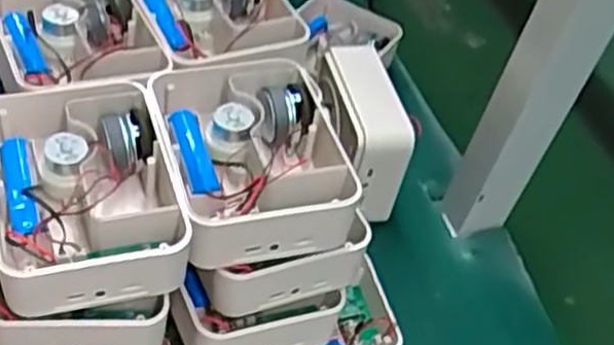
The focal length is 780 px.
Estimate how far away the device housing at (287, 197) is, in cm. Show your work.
Endpoints: (235, 63), (283, 259)
Real span ≈ 11.9 cm
Span in pixels = sqrt((283 - 235)^2 + (259 - 63)^2) = 202 px
Distance = focal length * real span / span in pixels = 780 * 11.9 / 202 = 46.0 cm
